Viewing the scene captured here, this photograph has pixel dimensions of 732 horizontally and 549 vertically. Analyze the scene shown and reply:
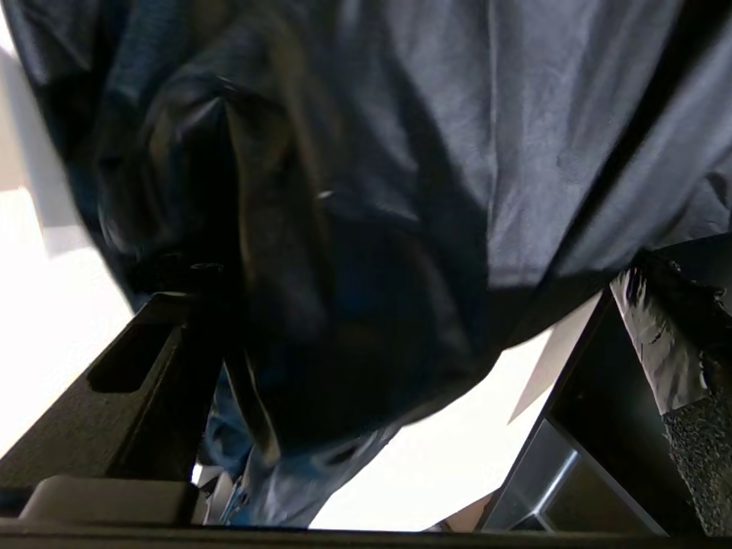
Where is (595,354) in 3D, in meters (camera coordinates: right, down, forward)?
(0.197, 0.069, 0.414)

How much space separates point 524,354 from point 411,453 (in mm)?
96

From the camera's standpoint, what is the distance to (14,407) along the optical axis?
0.273 metres

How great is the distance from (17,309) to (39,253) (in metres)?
0.035

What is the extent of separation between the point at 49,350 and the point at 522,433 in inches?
13.38

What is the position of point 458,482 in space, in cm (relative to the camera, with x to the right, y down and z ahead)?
(7.4, 16.6, 38.8)

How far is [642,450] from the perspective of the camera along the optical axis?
392 millimetres

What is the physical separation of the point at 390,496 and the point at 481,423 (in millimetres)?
80

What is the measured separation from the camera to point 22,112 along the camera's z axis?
8.28 inches

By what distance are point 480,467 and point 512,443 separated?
0.110ft

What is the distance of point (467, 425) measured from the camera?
0.330m

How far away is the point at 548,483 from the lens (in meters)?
0.610

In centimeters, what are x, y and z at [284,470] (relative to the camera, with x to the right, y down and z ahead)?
(-2.0, 4.7, 12.0)

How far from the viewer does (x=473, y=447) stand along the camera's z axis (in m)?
0.360

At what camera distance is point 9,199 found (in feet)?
0.748

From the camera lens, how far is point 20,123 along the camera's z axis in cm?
21.2

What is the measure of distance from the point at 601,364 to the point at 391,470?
0.217 m

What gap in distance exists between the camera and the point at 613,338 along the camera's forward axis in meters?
0.402
